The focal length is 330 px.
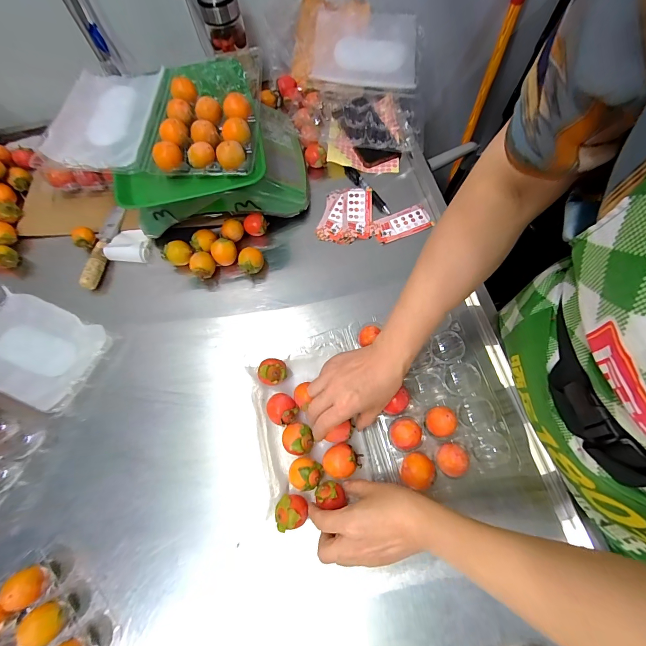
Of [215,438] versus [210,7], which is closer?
[215,438]

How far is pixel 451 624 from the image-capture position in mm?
366

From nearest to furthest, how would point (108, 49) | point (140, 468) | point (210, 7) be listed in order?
point (140, 468) < point (210, 7) < point (108, 49)

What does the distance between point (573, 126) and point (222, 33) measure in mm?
570

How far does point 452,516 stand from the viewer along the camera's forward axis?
0.300 m

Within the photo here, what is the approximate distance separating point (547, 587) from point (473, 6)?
0.927 meters

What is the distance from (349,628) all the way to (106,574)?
294 mm

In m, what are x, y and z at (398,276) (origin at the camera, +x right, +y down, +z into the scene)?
(0.312, -0.193, 1.368)

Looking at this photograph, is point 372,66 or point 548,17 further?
point 548,17

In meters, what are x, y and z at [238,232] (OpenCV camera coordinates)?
(-0.138, -0.148, 0.545)

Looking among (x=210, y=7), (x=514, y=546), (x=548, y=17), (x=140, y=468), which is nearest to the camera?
(x=514, y=546)

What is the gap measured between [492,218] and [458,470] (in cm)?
27.7

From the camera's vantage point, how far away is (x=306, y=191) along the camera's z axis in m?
0.573

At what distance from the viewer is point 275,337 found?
159.5 cm

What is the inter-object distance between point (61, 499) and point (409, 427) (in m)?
0.459

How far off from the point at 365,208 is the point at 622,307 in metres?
0.430

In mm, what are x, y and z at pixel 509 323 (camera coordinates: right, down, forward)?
(242, 0, 430)

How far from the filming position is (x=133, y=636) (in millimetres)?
370

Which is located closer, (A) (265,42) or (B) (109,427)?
(B) (109,427)

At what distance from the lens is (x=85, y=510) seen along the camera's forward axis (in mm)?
428

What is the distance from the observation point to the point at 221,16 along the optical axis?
518 mm

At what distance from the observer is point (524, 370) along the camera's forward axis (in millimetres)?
387

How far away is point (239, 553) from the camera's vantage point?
1.314 feet
